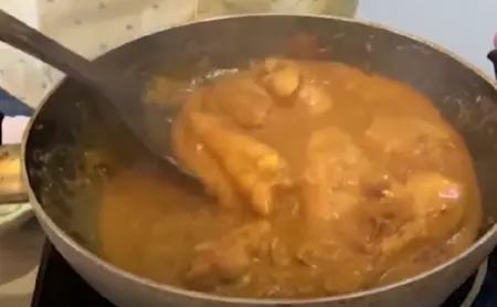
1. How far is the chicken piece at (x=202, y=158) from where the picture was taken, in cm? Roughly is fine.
about 82 centimetres
